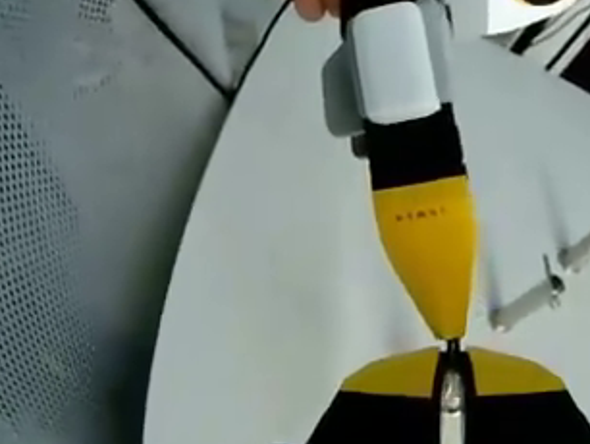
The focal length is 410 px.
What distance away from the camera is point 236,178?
274mm

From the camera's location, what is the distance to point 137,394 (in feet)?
0.677

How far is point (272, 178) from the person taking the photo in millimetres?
281

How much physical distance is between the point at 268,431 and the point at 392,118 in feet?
0.549

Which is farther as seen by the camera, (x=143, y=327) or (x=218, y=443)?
(x=143, y=327)

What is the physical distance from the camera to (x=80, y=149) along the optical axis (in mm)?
210

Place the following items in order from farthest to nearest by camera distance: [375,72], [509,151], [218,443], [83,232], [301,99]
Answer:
[509,151], [301,99], [83,232], [218,443], [375,72]

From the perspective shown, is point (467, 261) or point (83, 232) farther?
point (83, 232)

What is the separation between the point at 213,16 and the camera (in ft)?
0.887

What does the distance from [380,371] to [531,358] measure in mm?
212

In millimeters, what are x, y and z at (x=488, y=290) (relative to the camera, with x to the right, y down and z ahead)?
(136, 53, 270)

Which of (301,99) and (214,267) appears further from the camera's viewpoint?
(301,99)

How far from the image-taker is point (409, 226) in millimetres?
104

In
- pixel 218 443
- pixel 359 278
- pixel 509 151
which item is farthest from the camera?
pixel 509 151

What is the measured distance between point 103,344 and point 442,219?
20.8 cm

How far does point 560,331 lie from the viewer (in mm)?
261

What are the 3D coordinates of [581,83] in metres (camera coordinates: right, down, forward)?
(1.621, -0.794, 1.850)

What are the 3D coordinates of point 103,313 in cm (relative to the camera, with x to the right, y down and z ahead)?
(-11.9, 5.6, 22.4)

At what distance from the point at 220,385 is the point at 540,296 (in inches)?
7.49

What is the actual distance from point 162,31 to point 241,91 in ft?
0.312

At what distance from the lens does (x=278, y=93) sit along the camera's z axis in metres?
0.329

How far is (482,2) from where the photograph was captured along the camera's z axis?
13.2cm

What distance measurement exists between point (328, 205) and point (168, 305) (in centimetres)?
12.7
